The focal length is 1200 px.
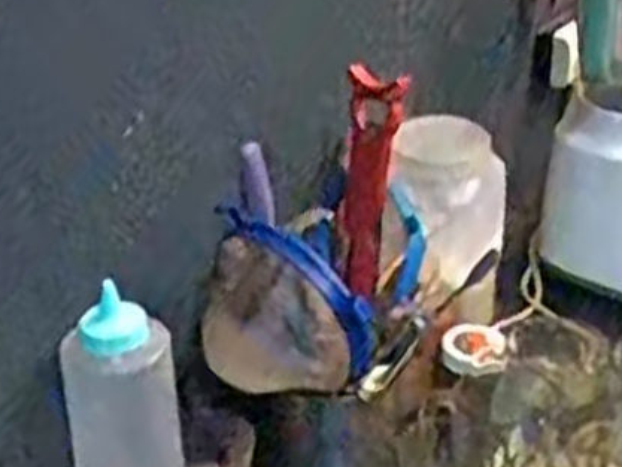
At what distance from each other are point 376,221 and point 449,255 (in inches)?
8.57

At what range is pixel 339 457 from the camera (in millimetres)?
877

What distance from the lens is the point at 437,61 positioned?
1224 millimetres

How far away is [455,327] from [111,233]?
13.41 inches

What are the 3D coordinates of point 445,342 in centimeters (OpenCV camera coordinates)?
(11.3, 9.2, 100.6)

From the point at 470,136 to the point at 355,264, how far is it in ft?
0.751

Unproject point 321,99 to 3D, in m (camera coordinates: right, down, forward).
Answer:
(0.008, -0.099, 0.881)

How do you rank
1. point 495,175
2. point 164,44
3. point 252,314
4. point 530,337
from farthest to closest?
point 495,175 → point 530,337 → point 252,314 → point 164,44

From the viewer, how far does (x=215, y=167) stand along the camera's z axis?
78.5 centimetres

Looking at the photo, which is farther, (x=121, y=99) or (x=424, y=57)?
(x=424, y=57)

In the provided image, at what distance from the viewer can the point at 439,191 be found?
1.043 metres

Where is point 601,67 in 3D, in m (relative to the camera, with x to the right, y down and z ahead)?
(0.273, -0.155, 1.106)

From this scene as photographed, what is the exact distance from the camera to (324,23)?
0.861m

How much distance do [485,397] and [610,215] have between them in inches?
14.78

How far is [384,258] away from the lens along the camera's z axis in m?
0.871

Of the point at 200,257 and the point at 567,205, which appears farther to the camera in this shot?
the point at 567,205

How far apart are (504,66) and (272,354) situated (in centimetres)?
46.8

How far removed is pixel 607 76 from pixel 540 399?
1.144 feet

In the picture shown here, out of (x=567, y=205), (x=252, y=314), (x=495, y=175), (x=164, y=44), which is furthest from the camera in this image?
(x=567, y=205)

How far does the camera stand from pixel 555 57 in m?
1.306

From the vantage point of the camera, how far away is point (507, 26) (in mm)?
1191

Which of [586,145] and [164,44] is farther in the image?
[586,145]

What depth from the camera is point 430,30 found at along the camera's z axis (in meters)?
1.217
